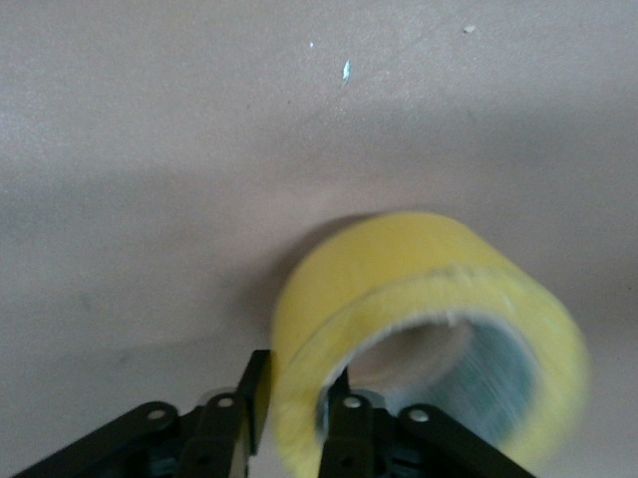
1. Depth estimate for the tape @ x=419, y=289, please. Round it.
5 inches
2. what depth is the point at x=378, y=120 at
Round it.
6 inches
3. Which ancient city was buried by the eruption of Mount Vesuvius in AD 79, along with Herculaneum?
Pompeii
4. Distance of the point at x=301, y=112 from camera < 4 inches?
no
5. Find the real distance, not the image one, between the tape @ x=419, y=289 and the point at x=586, y=390. Round it.
8 inches
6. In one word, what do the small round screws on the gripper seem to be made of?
Metal
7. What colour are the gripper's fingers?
Black
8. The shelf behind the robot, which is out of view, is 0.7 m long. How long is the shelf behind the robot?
The shelf behind the robot is 0.7 m long.
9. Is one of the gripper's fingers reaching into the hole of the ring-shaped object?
Yes, it is
